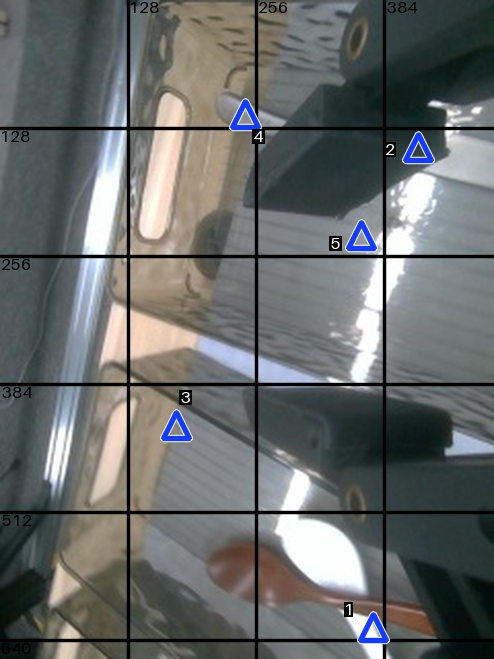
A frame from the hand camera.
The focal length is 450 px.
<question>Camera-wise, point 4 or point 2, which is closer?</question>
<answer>That's point 2.</answer>
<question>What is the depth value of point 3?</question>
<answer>0.331 meters, roughly.</answer>
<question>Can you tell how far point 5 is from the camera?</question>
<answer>The depth is 0.259 meters.</answer>
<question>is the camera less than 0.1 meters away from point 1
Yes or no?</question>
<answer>no</answer>
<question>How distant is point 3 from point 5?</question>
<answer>My estimate is 0.187 meters.</answer>
